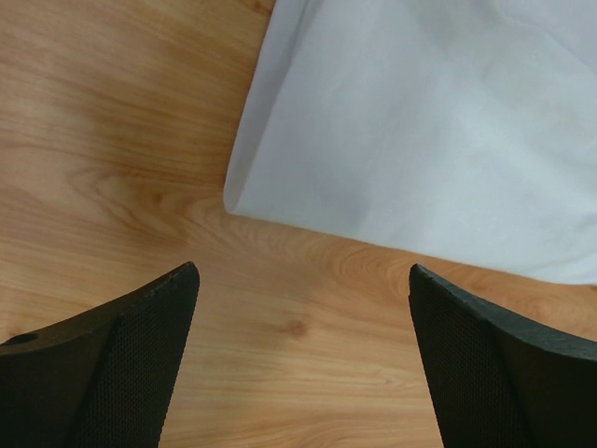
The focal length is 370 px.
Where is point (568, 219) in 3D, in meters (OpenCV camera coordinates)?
(0.173, -0.004, 0.236)

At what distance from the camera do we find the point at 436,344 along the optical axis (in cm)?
11.8

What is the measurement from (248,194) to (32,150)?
0.079 m

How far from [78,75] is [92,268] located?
0.077 metres

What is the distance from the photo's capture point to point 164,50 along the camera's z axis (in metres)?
0.124

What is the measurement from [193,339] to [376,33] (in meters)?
0.166

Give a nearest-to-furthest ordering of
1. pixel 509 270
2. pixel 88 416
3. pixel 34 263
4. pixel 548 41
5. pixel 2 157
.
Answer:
pixel 88 416 → pixel 2 157 → pixel 34 263 → pixel 548 41 → pixel 509 270

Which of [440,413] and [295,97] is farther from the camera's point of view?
[295,97]

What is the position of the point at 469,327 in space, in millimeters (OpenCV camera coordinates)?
(43, 26, 94)

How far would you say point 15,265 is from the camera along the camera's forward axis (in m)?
0.142

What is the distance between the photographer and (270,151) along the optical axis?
152 millimetres

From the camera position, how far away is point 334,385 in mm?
244

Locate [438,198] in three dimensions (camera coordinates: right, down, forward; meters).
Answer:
(0.071, -0.015, 0.192)

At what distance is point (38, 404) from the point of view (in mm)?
61

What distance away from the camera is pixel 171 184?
0.146 meters

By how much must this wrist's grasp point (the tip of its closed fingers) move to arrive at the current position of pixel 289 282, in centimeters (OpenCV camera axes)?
(-0.7, 0.9, 4.1)

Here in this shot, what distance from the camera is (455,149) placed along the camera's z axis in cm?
18.1

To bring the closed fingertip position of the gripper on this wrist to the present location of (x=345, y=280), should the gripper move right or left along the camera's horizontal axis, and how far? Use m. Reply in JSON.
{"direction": "right", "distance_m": 0.024}

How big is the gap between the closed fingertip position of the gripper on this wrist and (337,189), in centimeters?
4.7

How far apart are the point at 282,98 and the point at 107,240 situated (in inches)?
3.62

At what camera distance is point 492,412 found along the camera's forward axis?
0.083 metres

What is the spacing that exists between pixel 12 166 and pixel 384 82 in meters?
0.145

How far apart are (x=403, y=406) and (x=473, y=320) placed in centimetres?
22.9

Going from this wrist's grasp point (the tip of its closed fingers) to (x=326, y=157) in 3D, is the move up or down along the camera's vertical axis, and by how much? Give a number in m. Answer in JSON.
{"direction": "up", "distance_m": 0.051}

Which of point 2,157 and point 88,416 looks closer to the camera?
point 88,416

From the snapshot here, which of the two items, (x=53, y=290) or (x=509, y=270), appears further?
(x=509, y=270)

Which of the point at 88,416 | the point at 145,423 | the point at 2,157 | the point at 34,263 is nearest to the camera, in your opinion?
the point at 88,416
